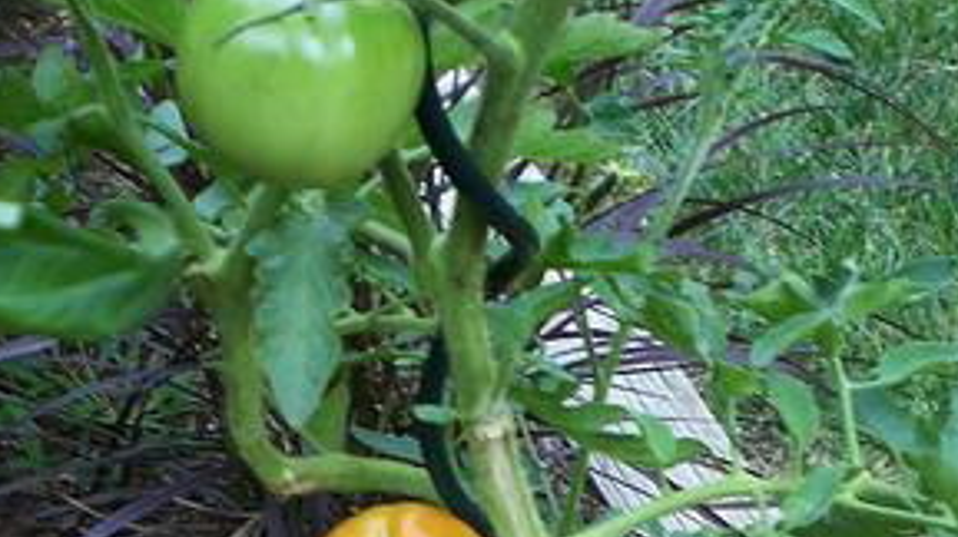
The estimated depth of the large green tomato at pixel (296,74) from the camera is 26.6 inches.
